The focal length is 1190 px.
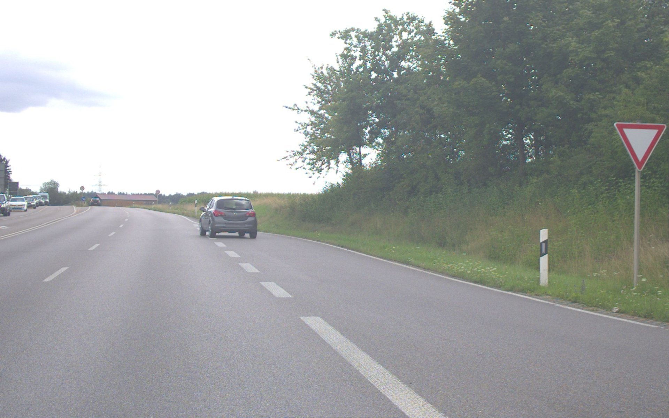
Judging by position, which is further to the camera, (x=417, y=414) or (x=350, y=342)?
(x=350, y=342)

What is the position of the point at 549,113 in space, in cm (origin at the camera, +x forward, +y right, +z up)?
(4086, 743, 312)

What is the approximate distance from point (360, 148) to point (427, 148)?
6840 mm

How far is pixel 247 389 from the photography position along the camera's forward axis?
9520 mm

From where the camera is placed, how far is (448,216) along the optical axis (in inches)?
1749

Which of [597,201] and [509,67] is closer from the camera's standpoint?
[597,201]

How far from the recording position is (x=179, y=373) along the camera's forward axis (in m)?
10.3

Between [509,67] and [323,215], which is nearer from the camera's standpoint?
[509,67]

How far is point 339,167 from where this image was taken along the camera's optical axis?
6183 centimetres

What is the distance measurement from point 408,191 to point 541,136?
9.44 m

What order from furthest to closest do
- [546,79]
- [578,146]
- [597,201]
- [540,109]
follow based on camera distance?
[546,79] > [540,109] > [578,146] > [597,201]

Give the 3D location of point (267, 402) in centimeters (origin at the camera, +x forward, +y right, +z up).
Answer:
(878, -48, -145)

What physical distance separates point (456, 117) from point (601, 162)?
32.4 feet

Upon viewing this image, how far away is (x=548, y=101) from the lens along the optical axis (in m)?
41.6

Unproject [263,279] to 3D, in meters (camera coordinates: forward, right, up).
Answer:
(21.27, -1.23, -1.32)

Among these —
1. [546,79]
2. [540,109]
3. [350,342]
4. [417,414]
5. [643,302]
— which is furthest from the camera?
[546,79]

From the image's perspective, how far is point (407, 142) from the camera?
178ft

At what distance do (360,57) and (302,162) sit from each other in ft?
26.9

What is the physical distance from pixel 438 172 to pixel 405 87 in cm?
424

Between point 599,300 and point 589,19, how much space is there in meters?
25.3

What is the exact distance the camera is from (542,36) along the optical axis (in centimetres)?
4080

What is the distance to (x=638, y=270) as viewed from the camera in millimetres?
24586

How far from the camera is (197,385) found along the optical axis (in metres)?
9.52
